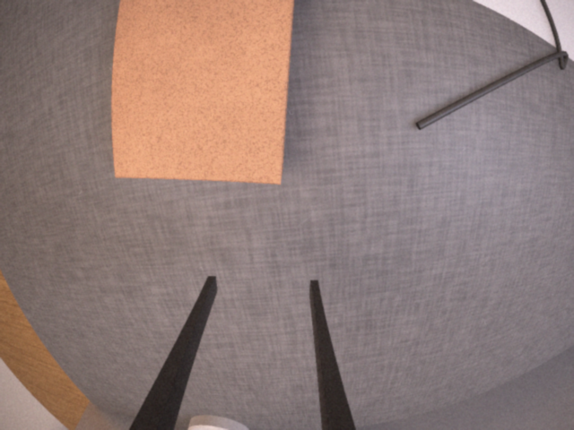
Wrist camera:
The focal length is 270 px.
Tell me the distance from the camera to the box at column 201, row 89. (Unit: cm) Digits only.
11.2
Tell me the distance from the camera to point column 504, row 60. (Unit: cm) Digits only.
13.2
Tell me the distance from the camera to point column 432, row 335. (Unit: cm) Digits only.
22.5
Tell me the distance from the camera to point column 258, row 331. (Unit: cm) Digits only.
21.9
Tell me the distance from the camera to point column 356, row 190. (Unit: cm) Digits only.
17.3
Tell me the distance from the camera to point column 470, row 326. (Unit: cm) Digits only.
22.3
